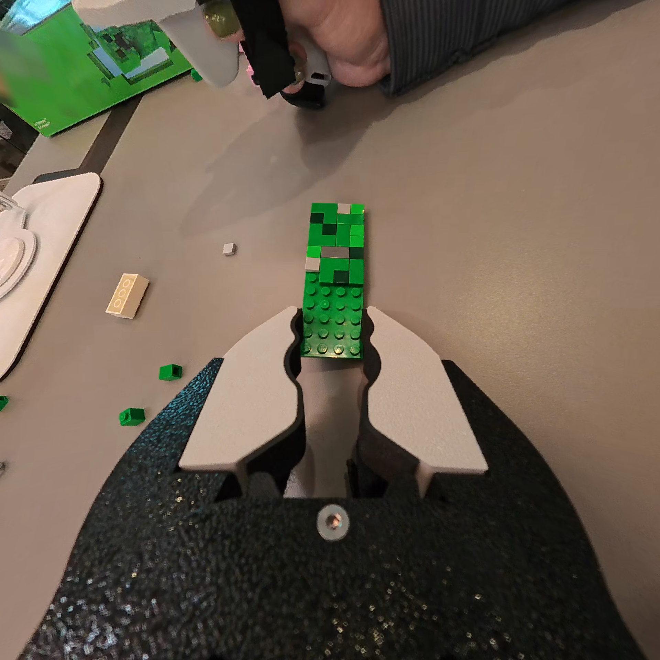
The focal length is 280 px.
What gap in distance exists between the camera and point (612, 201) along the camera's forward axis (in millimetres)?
131

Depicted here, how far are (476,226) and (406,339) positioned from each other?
0.089 metres

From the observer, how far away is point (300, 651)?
3.7cm

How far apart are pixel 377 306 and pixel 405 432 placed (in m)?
0.090

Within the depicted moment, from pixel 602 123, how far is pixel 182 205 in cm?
28.1

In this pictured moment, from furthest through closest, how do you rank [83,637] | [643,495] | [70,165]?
1. [70,165]
2. [643,495]
3. [83,637]

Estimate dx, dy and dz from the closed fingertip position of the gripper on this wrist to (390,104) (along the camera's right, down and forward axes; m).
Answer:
(0.043, -0.152, 0.054)

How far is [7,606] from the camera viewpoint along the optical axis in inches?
6.27

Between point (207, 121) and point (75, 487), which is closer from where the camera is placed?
point (75, 487)

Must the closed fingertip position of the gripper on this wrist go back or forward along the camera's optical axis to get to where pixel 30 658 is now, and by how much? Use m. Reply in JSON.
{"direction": "back", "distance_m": 0.105}

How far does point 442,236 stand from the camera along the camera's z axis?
15.3 cm

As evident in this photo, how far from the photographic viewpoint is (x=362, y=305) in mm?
146

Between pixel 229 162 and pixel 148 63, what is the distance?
19.1cm

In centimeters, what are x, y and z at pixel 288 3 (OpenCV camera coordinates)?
(-2.2, -17.1, 14.5)

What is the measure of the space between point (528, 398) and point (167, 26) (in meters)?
0.240

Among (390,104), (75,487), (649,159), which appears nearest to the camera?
(649,159)

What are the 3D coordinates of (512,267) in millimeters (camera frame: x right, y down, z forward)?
(89, -30, 135)

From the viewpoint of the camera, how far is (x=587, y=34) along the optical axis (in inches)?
6.51

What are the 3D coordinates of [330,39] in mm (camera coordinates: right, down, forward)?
(0, -172, 163)

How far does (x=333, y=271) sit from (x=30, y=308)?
11.15 inches

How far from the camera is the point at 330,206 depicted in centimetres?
16.8

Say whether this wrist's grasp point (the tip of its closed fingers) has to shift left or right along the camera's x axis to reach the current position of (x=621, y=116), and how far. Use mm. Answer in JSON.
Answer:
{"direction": "right", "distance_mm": 151}

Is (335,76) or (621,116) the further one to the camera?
(335,76)

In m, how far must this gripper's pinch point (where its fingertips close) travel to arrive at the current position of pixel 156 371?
0.127

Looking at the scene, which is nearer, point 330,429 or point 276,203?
point 330,429

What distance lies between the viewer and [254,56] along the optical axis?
0.149 m

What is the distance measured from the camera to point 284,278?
0.176 metres
